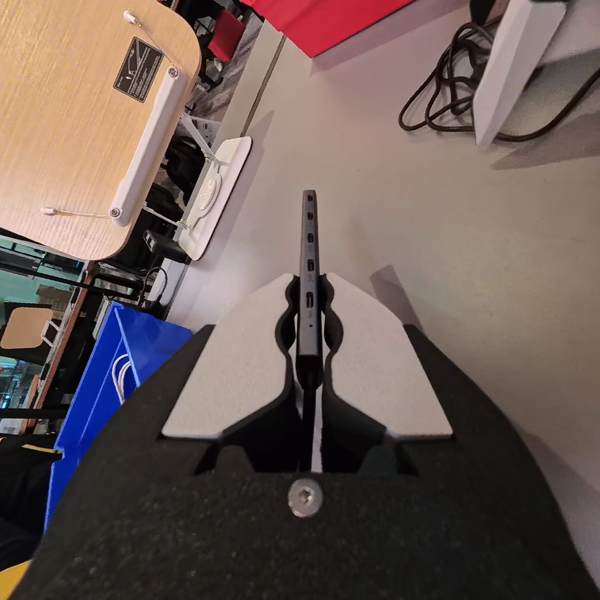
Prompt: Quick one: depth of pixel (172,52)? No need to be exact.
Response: 15 inches.

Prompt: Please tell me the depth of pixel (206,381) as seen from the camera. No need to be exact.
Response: 3 inches.

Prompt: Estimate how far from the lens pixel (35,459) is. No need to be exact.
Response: 42 inches.

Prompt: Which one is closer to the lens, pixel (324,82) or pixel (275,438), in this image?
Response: Pixel (275,438).

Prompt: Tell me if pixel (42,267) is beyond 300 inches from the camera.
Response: No.

